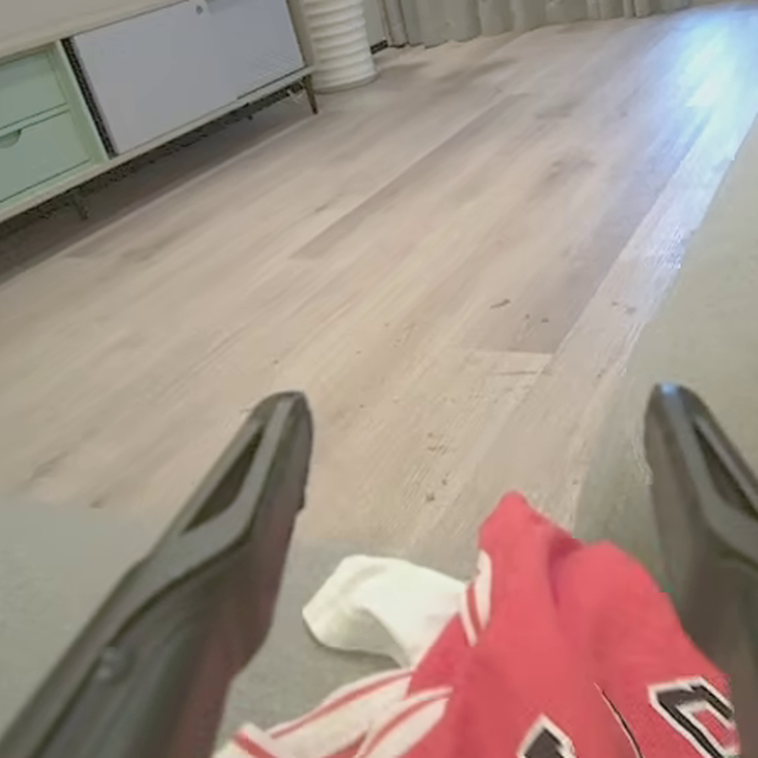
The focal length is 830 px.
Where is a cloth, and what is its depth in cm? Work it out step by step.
Position in the image: (385, 605)
Opposite edges: (370, 652), (394, 559)
Apparent span = √((394 - 370)² + (652 - 559)²) = 96 px
Real span ≈ 4.0 cm
Distance = focal length × real span / apparent span = 830 × 4.0 / 96 = 34.6 cm
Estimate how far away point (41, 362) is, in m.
1.56
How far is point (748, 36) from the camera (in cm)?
262.8
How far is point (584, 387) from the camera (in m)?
1.12
